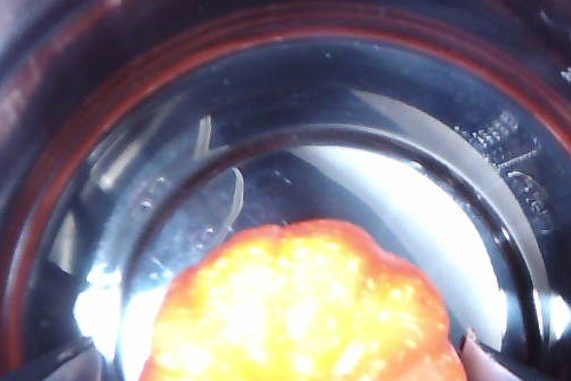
I'd like the distance from the camera to the orange pumpkin located at (x=295, y=320). Round it. Say it as you would aloud.
Answer: Ten centimetres
